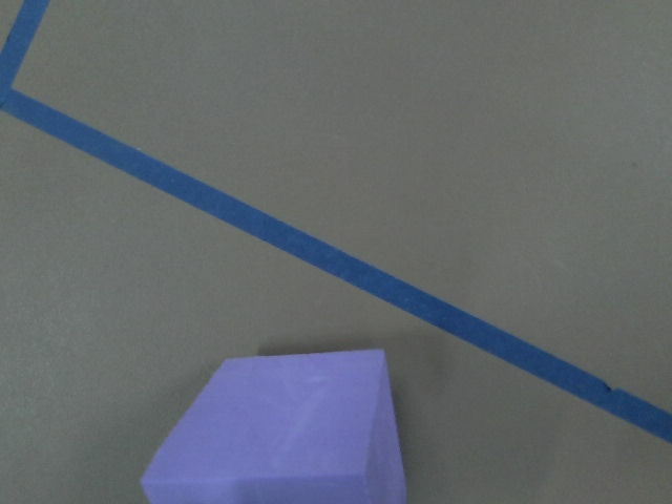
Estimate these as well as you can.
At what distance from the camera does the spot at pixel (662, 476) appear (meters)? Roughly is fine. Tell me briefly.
In camera coordinates, the spot at pixel (662, 476) has a depth of 0.18 meters.
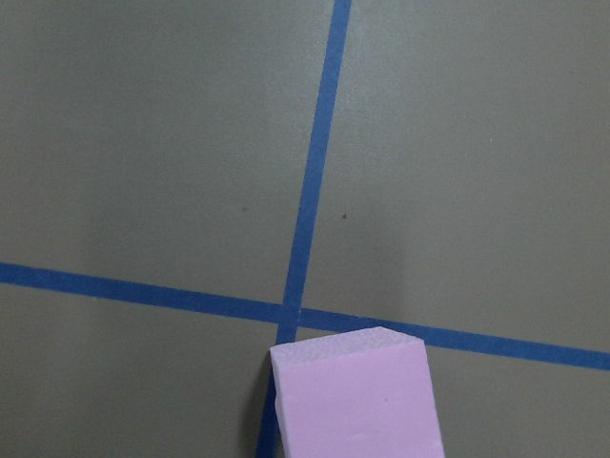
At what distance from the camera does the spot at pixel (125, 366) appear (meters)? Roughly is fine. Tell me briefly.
In camera coordinates, the spot at pixel (125, 366) has a depth of 0.22 meters.
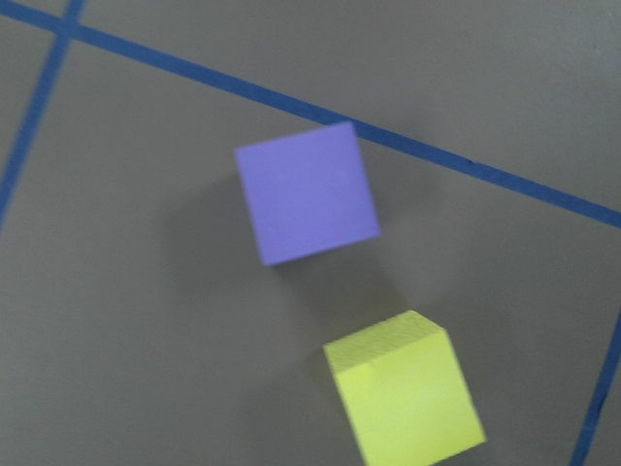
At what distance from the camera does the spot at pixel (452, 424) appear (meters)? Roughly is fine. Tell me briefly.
In camera coordinates, the spot at pixel (452, 424) has a depth of 0.22 meters.
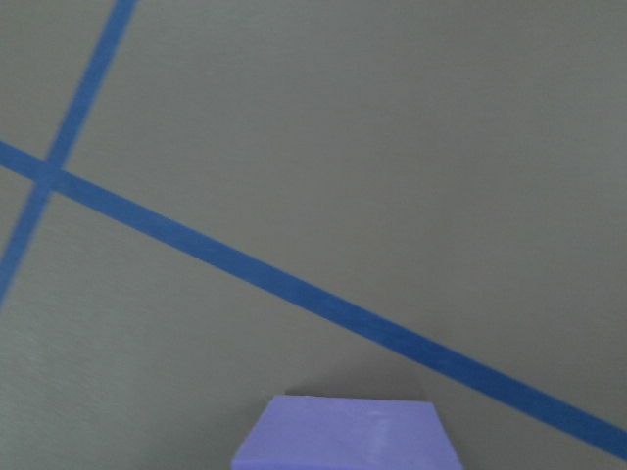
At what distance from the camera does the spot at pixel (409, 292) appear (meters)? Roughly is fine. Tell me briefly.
In camera coordinates, the spot at pixel (409, 292) has a depth of 0.18 meters.
